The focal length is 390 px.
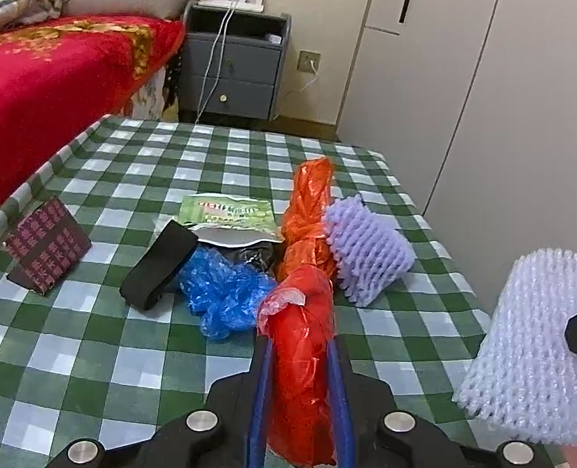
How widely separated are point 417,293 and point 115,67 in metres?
0.639

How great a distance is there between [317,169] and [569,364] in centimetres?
25.9

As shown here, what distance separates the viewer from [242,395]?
0.294ft

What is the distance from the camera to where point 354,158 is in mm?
624

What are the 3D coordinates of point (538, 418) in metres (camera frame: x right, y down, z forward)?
(0.109, 0.080, 0.131)

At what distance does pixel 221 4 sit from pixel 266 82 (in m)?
0.374

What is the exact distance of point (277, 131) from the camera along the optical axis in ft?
5.292

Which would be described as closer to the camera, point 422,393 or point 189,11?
point 422,393

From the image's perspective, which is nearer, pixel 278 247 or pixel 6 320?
pixel 6 320

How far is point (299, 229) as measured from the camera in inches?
12.70

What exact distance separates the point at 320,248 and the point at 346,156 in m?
0.359

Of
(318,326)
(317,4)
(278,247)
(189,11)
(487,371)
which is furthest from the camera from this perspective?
(317,4)

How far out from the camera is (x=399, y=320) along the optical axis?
31.3 cm

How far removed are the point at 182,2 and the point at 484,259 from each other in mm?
1158

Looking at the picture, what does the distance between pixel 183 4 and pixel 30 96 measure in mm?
943

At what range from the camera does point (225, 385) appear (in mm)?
94

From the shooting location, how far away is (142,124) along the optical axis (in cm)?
58.9

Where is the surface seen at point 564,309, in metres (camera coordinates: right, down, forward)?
(0.125, 0.033, 0.142)

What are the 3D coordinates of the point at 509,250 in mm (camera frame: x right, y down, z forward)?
(365, 25, 572)

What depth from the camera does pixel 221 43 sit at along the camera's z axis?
1.117m

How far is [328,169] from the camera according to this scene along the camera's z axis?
1.139 ft

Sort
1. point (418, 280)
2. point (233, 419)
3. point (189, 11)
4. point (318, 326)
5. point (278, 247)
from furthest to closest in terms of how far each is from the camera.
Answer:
point (189, 11), point (418, 280), point (278, 247), point (318, 326), point (233, 419)

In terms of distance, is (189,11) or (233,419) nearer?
(233,419)
